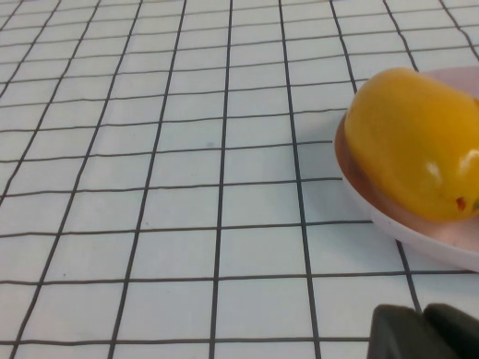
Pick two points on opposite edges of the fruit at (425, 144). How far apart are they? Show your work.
Physical size ≈ 6.6 cm
Endpoints: (397, 202), (454, 88)
Apparent size = sqrt((454 - 397)^2 + (202 - 88)^2) = 127 px
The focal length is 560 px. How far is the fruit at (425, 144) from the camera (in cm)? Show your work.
Depth = focal length * physical size / apparent size = 560 * 6.6 / 127 = 29.1 cm
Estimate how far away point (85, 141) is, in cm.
41.6
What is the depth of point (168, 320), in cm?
27.9
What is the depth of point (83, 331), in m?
0.281
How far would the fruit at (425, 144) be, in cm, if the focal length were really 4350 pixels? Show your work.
Depth = focal length * physical size / apparent size = 4350 * 6.6 / 127 = 226.1 cm
